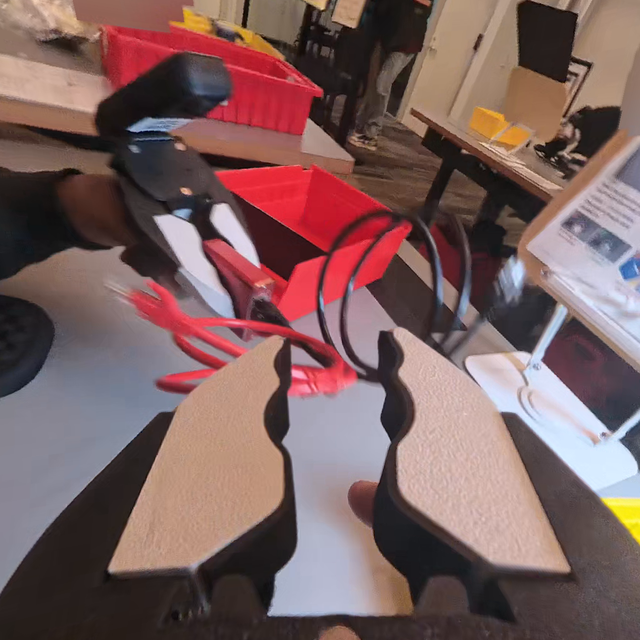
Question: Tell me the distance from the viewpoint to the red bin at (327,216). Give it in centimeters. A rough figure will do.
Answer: 73 cm

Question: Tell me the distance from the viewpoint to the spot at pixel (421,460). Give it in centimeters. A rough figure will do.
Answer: 8 cm

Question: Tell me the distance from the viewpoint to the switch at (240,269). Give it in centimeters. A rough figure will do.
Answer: 32 cm

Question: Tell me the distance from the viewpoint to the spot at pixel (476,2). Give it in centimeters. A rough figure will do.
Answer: 484 cm

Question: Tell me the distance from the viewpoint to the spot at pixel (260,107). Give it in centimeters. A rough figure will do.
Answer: 94 cm

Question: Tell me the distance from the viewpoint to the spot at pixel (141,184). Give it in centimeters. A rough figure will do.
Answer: 31 cm

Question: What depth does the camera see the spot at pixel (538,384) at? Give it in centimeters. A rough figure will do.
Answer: 57 cm

